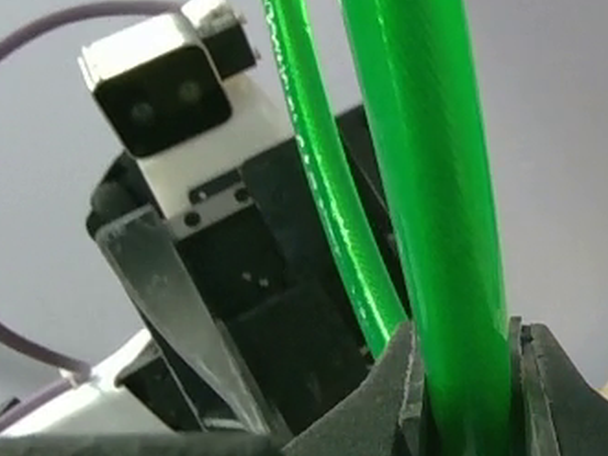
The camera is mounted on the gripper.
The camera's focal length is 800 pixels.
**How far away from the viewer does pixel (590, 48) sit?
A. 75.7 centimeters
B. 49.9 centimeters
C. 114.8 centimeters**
A

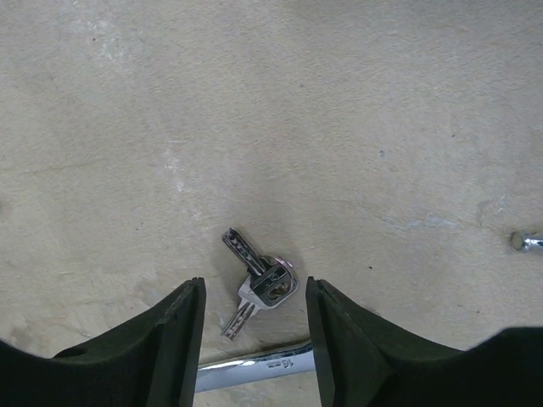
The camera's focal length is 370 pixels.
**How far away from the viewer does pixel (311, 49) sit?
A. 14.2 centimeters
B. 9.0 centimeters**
A

